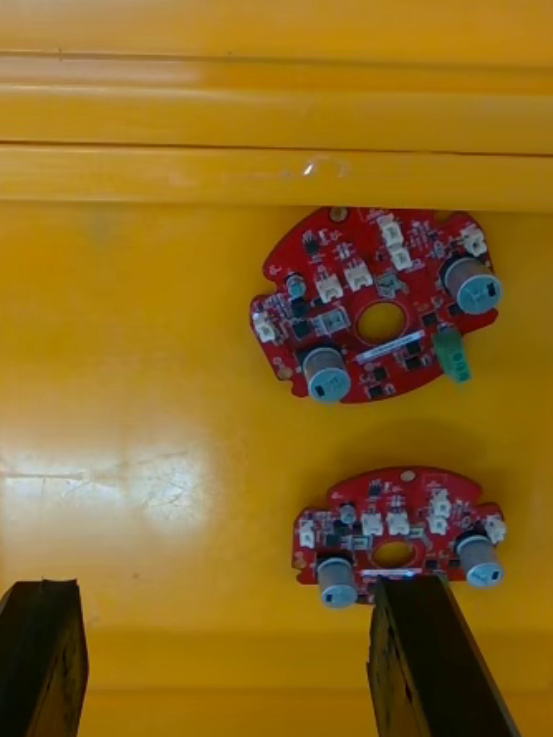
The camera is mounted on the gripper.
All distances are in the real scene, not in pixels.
1. how far apart pixel <370, 139> and pixel <485, 308>
No need to be exact.
9 cm.
2. Pixel <318, 509> or pixel <240, 78>: which one is farther away from the camera?
Pixel <318, 509>.
3. Work out how far pixel <432, 469> is from the camera's viewpoint. No need to be exact.
28 cm.
